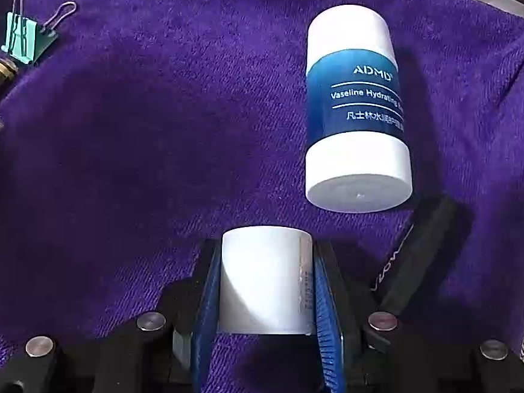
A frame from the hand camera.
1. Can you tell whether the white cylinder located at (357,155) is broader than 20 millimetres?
yes
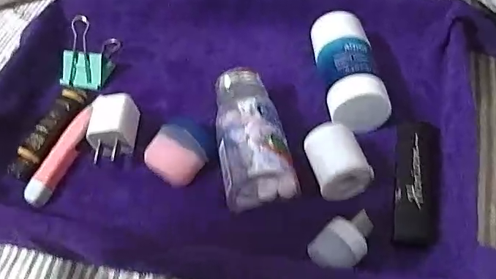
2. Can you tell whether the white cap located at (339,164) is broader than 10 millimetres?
yes
